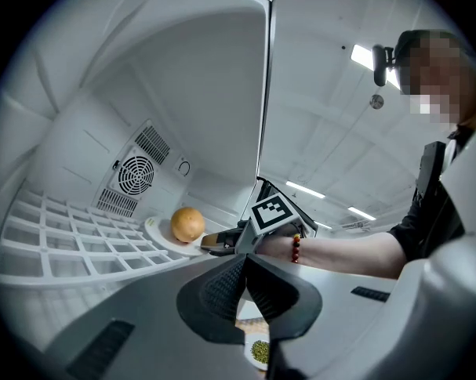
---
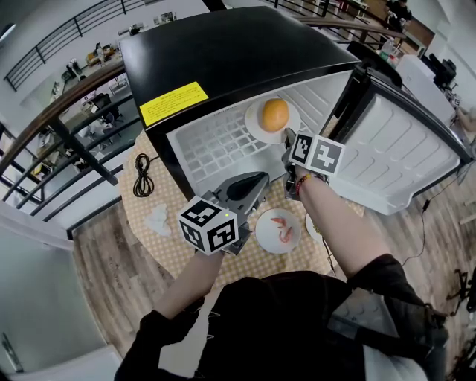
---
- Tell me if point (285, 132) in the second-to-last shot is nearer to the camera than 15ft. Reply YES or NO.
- YES.
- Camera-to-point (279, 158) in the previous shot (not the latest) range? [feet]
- About 10.8ft.
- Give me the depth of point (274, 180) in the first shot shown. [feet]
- About 13.7ft.
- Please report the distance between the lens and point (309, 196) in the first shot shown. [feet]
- About 13.2ft.
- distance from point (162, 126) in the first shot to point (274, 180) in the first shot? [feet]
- About 13.9ft.
